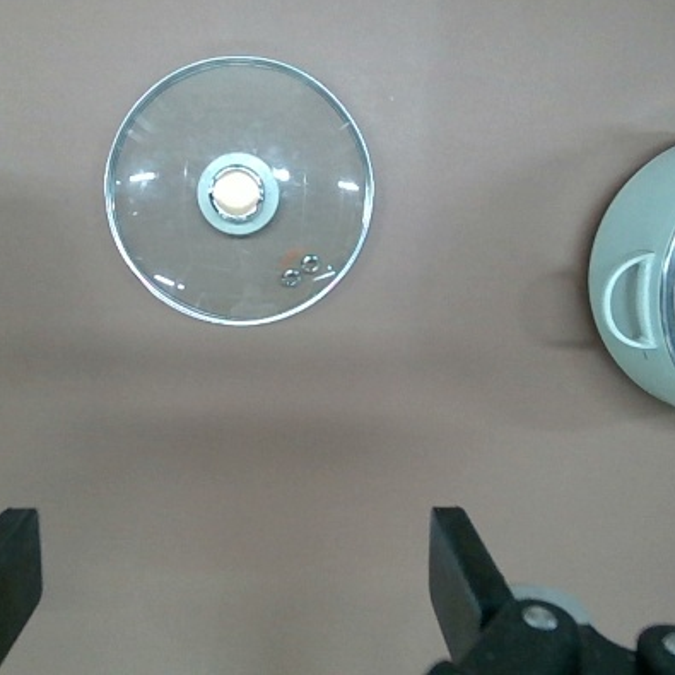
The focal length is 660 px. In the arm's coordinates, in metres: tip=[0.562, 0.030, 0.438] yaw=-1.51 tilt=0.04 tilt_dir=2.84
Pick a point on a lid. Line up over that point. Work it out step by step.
Lid: pixel (241, 170)
Going straight down, the gripper lands at: (275, 279)
Offset right in the picture ≈ -0.025 m
Offset up in the picture ≈ 0.099 m
Picture right, in the arm's axes = (cos(yaw), sin(yaw)) = (cos(-1.51), sin(-1.51)) = (0.061, -0.998)
Picture up, in the arm's axes = (-sin(yaw), cos(yaw)) = (0.998, 0.061)
Move = offset right × picture right + offset up × picture up = -0.025 × (0.061, -0.998) + 0.099 × (0.998, 0.061) = (0.097, 0.031) m
Target = tip + move = (0.562, 0.030) + (0.097, 0.031) = (0.659, 0.061) m
Distance to move = √(0.097² + 0.031²) = 0.102 m
Already lined up (within 0.02 m)? 0.102 ≥ 0.02, so no
